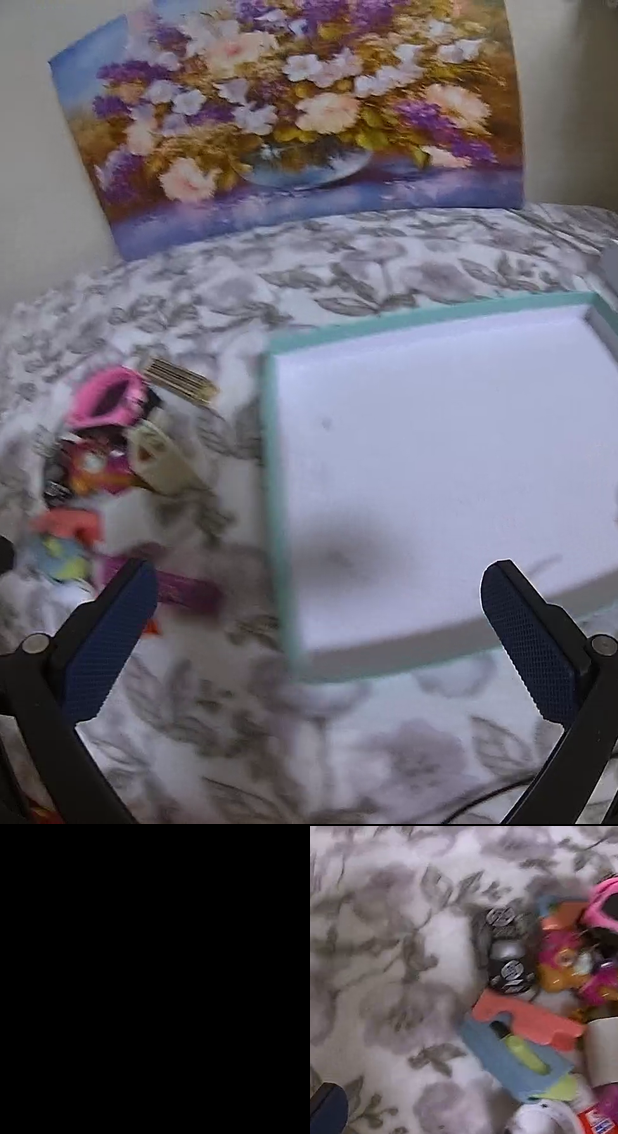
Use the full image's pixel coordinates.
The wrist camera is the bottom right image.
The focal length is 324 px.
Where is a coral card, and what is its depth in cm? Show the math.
Position in the image: (525, 1024)
Edges: (477, 1000), (577, 1040)
Apparent span = √((577 − 477)² + (1040 − 1000)²) = 108 px
Physical span ≈ 6.8 cm
Distance = focal length × physical span / apparent span = 324 × 6.8 / 108 = 20.4 cm
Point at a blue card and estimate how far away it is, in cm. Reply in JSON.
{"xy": [509, 1058], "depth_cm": 18.0}
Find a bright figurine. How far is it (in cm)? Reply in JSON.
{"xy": [575, 969], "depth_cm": 20.3}
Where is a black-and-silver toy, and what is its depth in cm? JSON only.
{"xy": [507, 948], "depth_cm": 20.6}
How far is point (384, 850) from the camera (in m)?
0.28
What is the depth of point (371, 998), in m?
0.22
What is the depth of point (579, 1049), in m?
0.21
